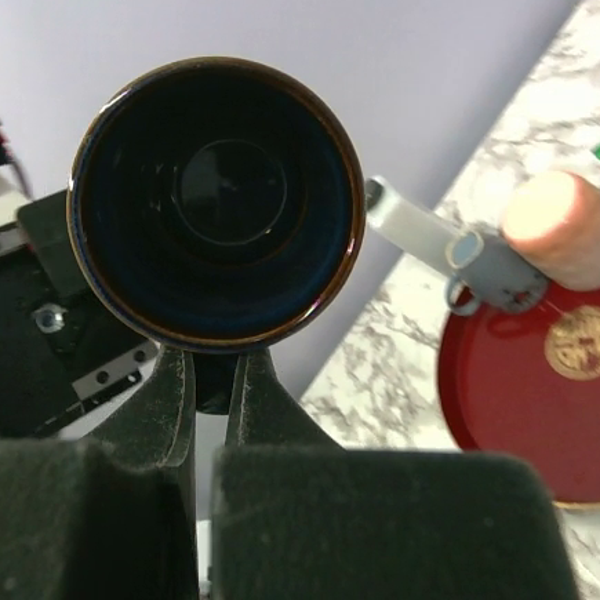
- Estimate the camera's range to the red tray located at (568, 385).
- 48.4 centimetres
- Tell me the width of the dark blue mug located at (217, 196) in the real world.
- 6.2 centimetres
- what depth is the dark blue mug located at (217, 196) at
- 14.0 centimetres
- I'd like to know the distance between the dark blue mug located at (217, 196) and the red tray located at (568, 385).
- 47.1 centimetres
